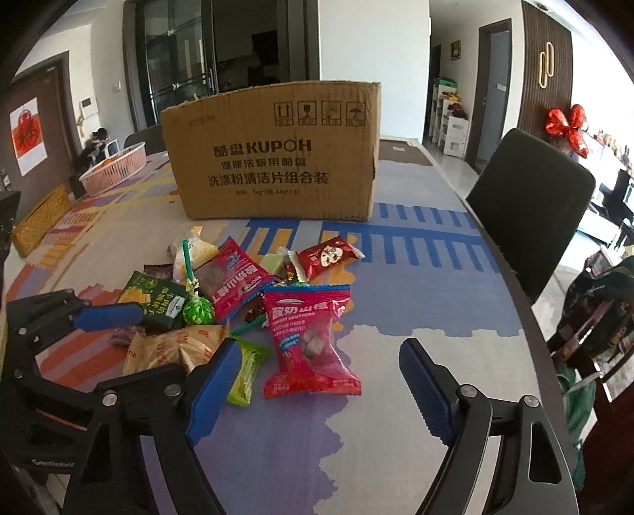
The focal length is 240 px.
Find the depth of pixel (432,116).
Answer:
313.2 cm
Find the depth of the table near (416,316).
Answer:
17.8 cm
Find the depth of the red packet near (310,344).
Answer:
13.4 cm
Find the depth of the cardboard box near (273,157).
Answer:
21.8 cm
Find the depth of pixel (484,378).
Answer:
13.4 cm
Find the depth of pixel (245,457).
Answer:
10.7 cm
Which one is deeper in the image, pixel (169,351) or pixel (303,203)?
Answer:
Pixel (303,203)
